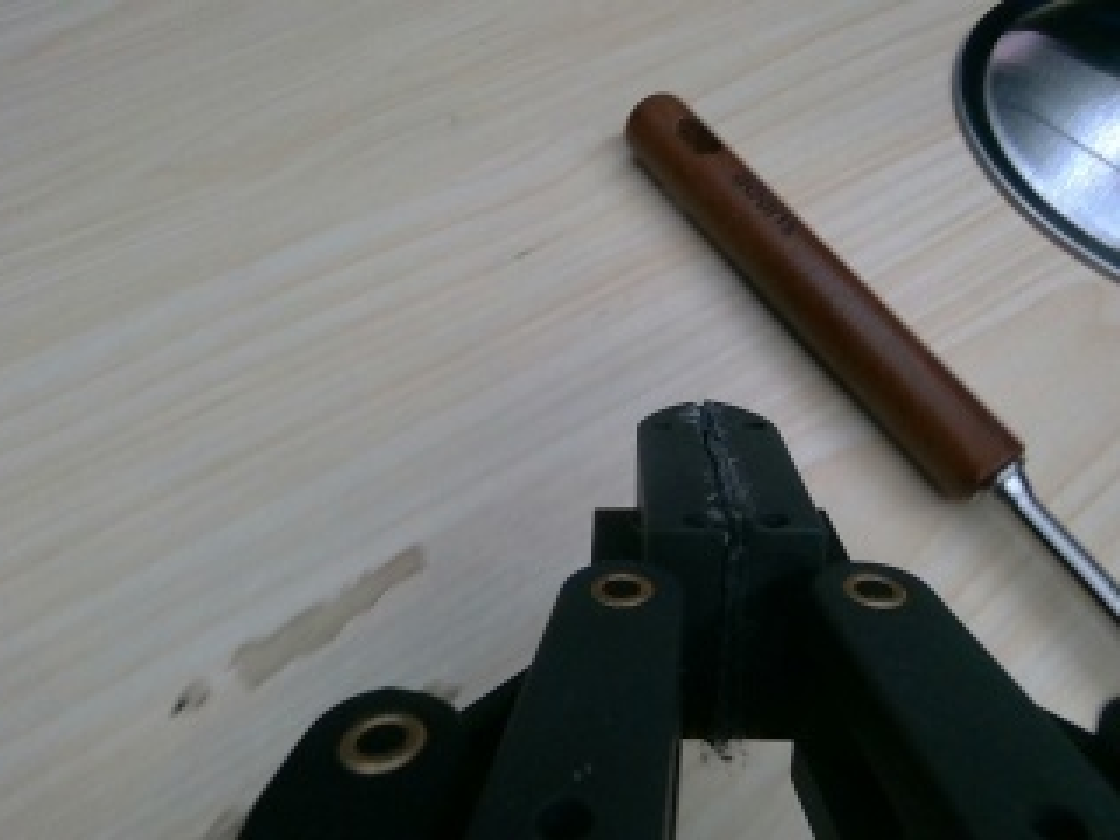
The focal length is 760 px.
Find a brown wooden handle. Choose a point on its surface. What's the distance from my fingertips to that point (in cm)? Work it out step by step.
Where the fingertips would meet: pixel (698, 470), depth ≈ 11.4 cm
Brown wooden handle: pixel (820, 299), depth ≈ 17.0 cm
Ahead = object depth − fingertip depth = 17.0 − 11.4 = 5.6 cm
Right of the fingertips ≈ 3.2 cm
Down from the fingertips ≈ -3.5 cm
Total distance = √(ahead² + right² + down²) = √(5.6² + 3.2² + (-3.5)²) = 7.3 cm
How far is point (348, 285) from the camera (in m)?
0.186
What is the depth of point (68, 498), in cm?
15.6
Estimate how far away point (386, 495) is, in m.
0.157
